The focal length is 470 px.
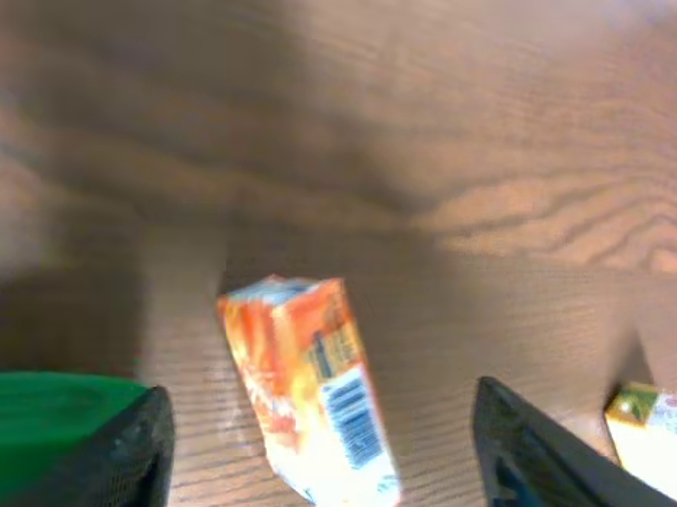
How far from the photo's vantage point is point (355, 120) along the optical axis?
0.210 metres

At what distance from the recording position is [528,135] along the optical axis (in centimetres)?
28.0

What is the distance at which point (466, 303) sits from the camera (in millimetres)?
245

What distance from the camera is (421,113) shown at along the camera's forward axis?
232mm

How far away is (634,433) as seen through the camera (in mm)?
300

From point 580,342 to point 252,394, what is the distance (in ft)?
0.747

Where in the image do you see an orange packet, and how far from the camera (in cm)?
(312, 391), 13.4 cm

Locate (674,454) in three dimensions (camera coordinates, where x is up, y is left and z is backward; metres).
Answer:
(-0.118, -0.198, -0.286)

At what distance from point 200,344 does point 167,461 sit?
0.078 metres

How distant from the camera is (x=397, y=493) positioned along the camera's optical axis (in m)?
0.149

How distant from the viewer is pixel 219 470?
0.169 metres

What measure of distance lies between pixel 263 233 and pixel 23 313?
8.4 cm

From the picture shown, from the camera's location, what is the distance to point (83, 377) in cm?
13.2

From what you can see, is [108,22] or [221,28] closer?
[108,22]

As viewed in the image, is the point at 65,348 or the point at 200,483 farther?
the point at 200,483

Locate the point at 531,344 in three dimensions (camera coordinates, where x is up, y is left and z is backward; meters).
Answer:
(-0.052, -0.110, -0.274)

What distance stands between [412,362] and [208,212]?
0.118 m

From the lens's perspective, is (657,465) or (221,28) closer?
(221,28)
